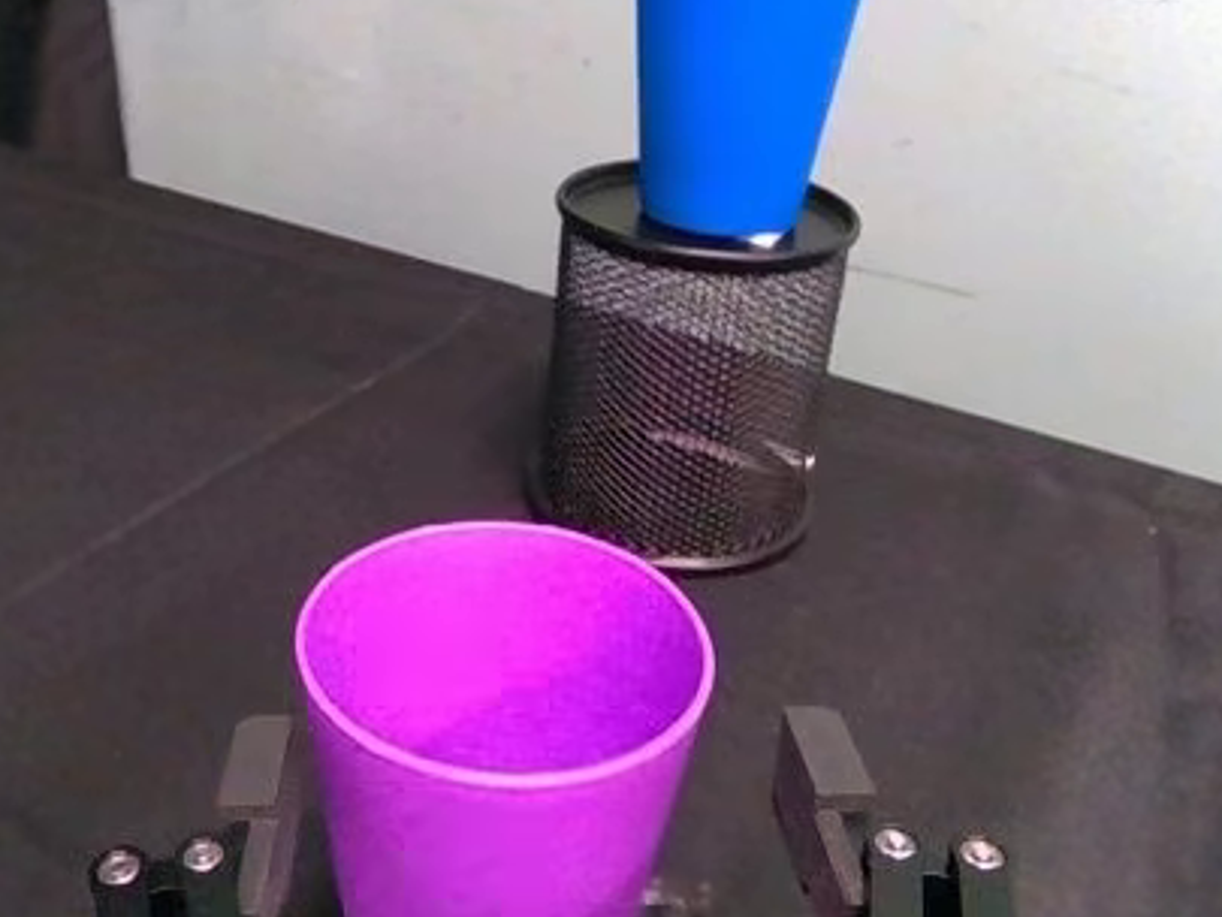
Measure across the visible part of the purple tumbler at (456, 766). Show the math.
Physical span ≈ 5.5 cm
Edges: (320, 785), (694, 734)
Apparent span = sqrt((694 - 320)^2 + (785 - 734)^2) = 377 px
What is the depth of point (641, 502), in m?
0.336
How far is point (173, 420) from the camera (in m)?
0.410
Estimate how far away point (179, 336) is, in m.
0.474
